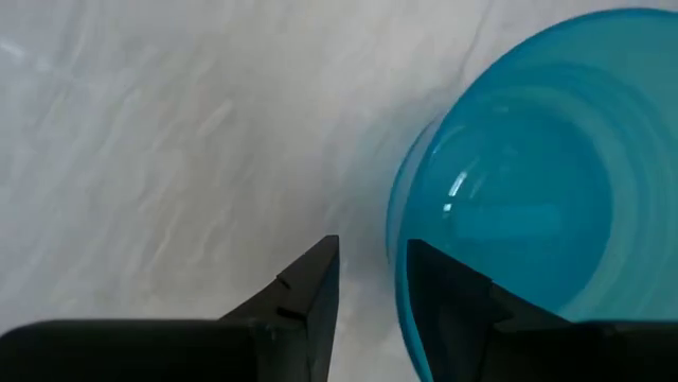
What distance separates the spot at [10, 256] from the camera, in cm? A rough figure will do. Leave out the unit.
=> 12
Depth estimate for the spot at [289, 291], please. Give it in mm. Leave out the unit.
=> 68
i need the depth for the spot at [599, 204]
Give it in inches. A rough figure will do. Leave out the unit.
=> 6
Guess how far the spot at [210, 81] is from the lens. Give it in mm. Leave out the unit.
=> 123
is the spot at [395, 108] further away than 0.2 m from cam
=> No
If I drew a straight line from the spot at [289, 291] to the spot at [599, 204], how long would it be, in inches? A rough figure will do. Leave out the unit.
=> 6
